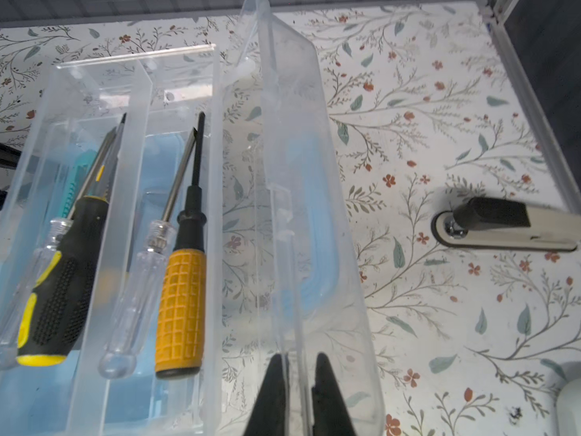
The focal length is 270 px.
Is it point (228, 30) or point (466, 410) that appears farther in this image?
point (228, 30)

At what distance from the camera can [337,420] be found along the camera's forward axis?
0.208 ft

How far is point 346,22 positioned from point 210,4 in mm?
253

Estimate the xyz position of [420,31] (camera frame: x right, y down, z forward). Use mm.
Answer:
(217, -291, 433)

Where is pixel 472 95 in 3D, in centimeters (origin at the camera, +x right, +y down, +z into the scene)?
(26.9, -17.0, 38.2)

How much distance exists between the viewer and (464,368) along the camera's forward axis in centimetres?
26.2

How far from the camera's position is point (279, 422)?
0.065 m

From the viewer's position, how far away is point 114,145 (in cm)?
19.6

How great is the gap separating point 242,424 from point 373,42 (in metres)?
0.515

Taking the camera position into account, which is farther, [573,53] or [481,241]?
[573,53]

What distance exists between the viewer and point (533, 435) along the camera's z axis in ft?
0.785

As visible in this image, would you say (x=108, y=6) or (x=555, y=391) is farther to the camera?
(x=108, y=6)

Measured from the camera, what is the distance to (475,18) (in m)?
0.437

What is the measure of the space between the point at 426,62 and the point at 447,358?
0.394 metres

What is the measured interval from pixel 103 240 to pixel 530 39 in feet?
2.141

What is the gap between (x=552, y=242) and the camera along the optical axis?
0.291 meters

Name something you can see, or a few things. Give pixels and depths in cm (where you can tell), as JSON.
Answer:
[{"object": "orange screwdriver", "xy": [180, 307], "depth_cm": 13.6}, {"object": "clear lid", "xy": [304, 150]}]

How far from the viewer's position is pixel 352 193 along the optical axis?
0.337 meters
